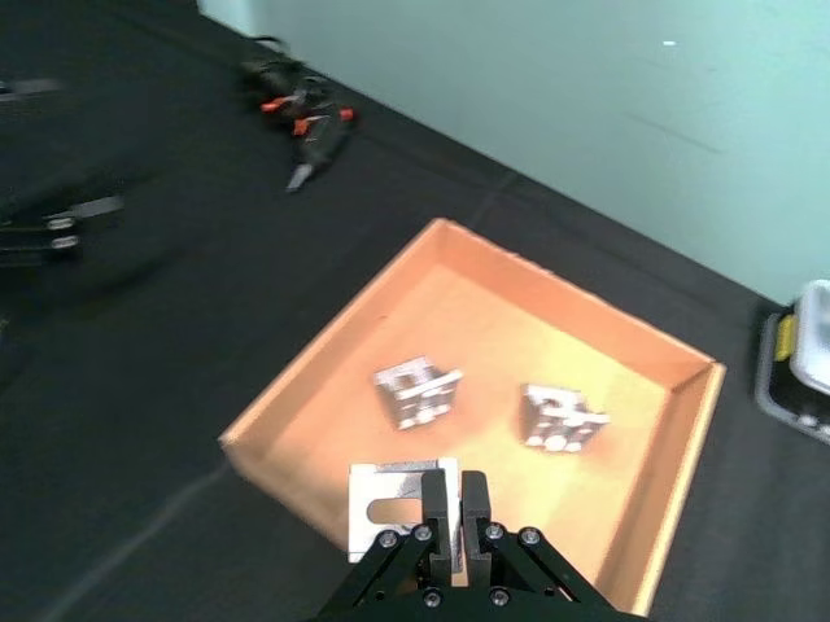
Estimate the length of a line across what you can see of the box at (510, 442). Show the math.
Physical size ≈ 20.3 cm
Endpoints: (312, 342), (675, 526)
Size in pixels = sqrt((675 - 312)^2 + (526 - 342)^2) = 407 px
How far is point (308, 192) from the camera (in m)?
0.41
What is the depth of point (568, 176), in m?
0.74
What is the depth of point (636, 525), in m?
0.27
